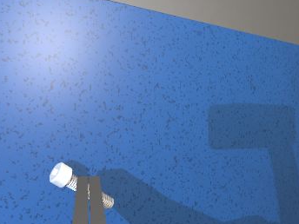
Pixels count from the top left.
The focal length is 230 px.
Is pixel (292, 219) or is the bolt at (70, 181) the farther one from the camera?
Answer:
pixel (292, 219)
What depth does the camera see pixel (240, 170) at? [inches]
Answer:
approx. 9.6 inches
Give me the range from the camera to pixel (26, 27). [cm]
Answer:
approx. 12.1 centimetres
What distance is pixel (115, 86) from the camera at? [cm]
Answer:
approx. 15.7 centimetres
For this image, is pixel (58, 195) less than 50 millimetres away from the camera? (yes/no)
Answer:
no
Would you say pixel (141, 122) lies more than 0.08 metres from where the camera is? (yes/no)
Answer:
yes
